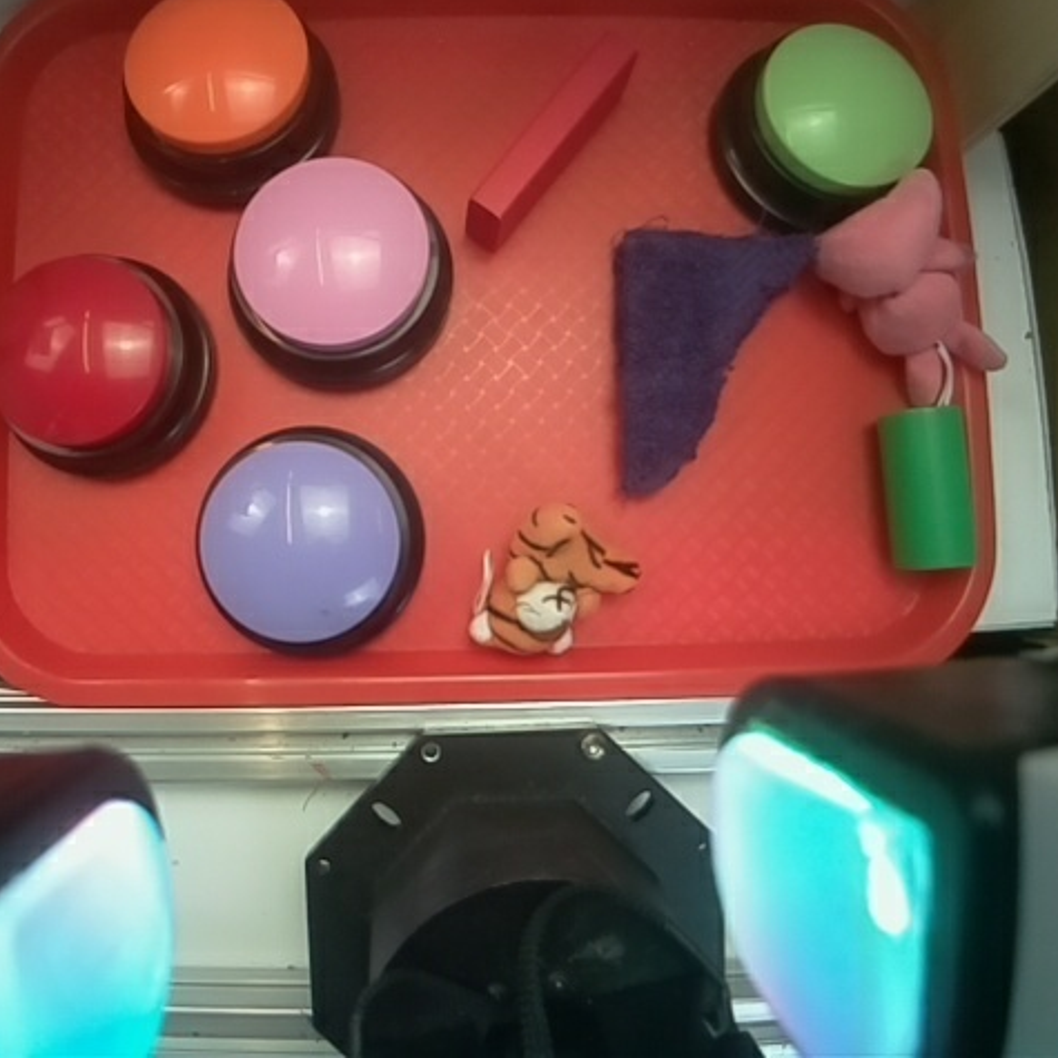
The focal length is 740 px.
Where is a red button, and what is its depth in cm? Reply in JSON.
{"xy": [81, 339], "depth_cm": 26.0}
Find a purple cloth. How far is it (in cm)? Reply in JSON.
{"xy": [691, 290], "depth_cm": 28.0}
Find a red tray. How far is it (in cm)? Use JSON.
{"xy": [76, 591], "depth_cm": 28.4}
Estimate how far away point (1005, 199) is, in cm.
30.8
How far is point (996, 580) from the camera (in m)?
0.30
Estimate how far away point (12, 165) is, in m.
0.29
